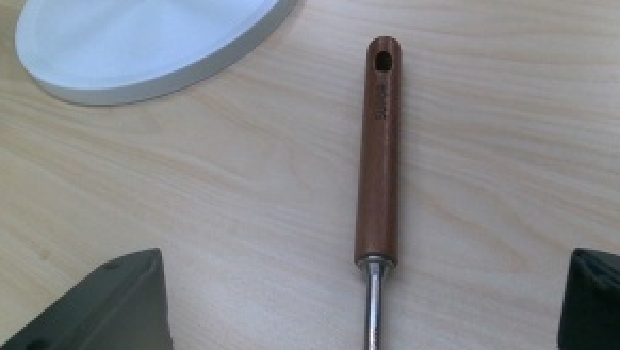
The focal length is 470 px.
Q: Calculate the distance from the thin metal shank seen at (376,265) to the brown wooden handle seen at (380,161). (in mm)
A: about 48 mm
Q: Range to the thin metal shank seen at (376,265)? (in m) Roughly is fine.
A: about 0.18 m
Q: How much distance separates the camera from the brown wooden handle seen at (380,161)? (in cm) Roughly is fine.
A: about 20 cm
